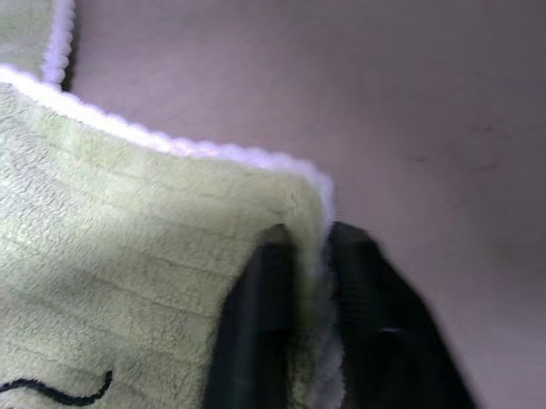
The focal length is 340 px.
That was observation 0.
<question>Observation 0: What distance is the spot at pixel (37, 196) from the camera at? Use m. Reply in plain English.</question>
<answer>Estimated at 0.103 m.</answer>
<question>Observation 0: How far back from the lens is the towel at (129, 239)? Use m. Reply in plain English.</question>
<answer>I'd say 0.099 m.</answer>
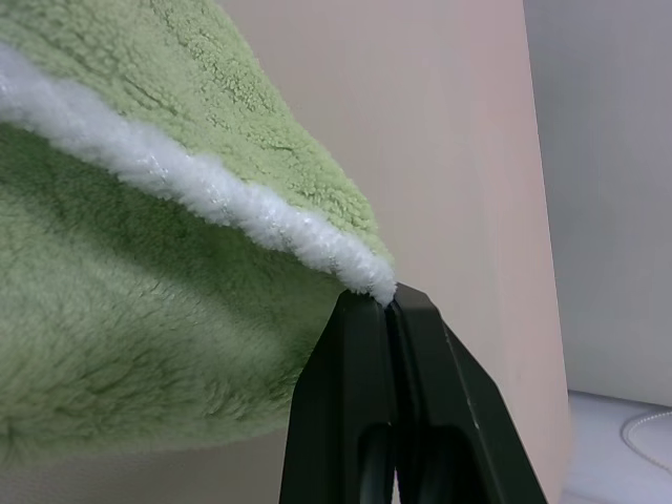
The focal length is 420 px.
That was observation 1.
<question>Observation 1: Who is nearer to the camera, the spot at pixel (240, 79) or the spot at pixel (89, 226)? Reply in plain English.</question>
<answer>The closer one is the spot at pixel (89, 226).</answer>
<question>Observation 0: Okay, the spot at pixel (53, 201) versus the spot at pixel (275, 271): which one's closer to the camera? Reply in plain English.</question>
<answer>The spot at pixel (275, 271), it seems.</answer>
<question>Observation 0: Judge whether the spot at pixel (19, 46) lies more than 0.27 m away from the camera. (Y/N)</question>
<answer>N</answer>
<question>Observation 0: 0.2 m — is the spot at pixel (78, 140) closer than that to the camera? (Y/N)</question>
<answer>Y</answer>
